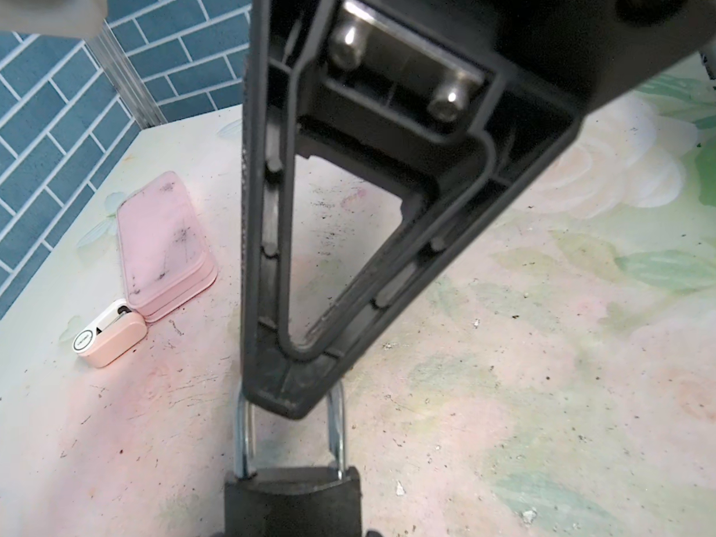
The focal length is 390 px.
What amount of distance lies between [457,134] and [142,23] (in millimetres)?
723

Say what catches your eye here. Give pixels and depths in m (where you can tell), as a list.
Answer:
- counter (596, 426): 0.220 m
- black padlock (294, 504): 0.079 m
- shackle (338, 432)

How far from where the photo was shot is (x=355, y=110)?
8.5 cm

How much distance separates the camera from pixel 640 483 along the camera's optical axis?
20.0 centimetres

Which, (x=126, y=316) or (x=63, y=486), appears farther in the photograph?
(x=126, y=316)

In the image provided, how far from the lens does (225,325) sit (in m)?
0.328

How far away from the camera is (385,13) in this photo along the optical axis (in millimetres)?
74

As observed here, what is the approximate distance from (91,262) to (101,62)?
0.367 metres

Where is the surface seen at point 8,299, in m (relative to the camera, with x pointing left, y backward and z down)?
(0.485, -0.468, 0.037)

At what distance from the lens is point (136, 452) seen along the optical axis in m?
0.267

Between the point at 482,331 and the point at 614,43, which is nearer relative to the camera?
the point at 614,43

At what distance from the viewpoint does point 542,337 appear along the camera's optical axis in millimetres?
259

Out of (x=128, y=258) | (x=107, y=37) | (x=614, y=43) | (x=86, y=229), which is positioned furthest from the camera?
(x=107, y=37)

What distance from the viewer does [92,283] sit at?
0.424m

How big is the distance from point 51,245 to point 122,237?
9.06 inches

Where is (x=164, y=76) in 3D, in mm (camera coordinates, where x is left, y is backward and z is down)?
(338, -670, -305)

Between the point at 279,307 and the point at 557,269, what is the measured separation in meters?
0.255

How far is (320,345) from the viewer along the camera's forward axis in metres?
0.083
